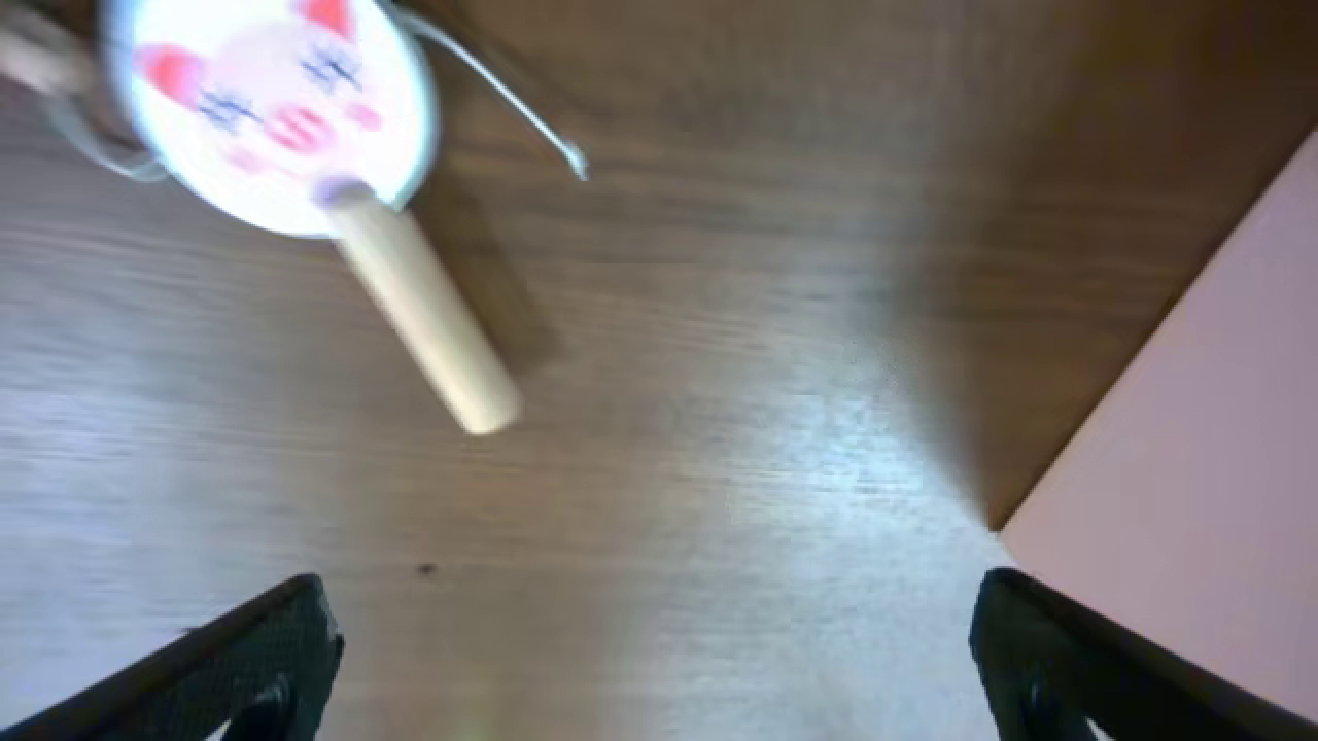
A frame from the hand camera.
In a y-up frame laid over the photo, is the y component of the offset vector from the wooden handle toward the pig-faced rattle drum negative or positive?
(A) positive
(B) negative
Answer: A
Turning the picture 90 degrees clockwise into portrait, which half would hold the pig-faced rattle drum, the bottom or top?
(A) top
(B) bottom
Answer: A
